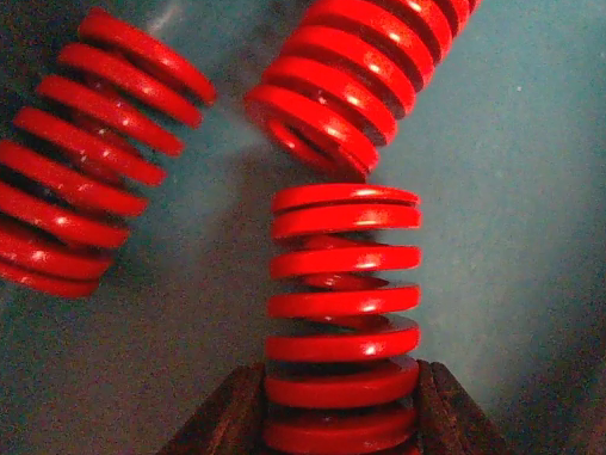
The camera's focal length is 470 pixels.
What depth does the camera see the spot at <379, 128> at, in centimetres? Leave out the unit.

8.3

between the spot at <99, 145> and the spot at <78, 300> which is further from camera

spot at <78, 300>

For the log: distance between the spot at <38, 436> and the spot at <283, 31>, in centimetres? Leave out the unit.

11.0

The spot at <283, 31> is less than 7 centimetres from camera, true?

No.

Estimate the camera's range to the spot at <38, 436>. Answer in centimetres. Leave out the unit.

10.8

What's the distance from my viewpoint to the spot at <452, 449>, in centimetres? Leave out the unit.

6.1

